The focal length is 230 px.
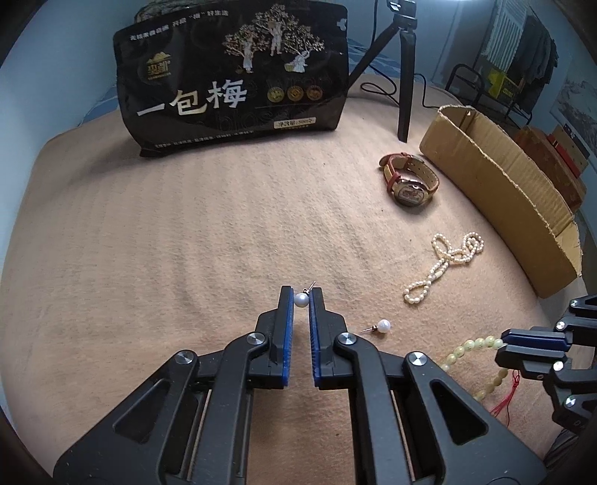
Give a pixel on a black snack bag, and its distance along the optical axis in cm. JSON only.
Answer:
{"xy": [231, 75], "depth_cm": 17.3}

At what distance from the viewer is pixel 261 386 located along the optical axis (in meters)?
0.07

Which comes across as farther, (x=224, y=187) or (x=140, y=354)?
(x=224, y=187)

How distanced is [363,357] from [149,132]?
0.827 feet

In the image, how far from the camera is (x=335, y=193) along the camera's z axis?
0.632ft

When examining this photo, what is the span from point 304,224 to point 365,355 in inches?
4.58

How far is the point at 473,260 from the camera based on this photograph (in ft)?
0.55

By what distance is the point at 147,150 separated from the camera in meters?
0.20

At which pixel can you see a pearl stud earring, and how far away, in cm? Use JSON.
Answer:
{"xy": [301, 299], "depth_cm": 13.2}

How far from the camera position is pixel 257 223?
16.9 cm

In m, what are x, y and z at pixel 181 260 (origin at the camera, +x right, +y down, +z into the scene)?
(-0.083, 0.018, 0.147)

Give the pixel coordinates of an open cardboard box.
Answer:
(496, 187)

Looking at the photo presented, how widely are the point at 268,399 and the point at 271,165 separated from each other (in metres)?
0.19

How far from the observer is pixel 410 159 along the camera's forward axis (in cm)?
20.9

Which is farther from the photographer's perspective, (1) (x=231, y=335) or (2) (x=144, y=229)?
(2) (x=144, y=229)

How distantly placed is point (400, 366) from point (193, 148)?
249 millimetres

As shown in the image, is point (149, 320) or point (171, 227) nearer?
point (149, 320)

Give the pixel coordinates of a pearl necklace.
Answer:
(446, 263)

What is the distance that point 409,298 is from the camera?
144 millimetres

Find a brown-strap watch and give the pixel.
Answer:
[409,179]

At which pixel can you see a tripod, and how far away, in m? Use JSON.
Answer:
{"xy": [405, 56], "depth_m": 0.200}

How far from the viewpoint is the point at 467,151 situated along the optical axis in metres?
0.18

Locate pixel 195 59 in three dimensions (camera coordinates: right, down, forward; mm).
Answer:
(-96, -162, 150)
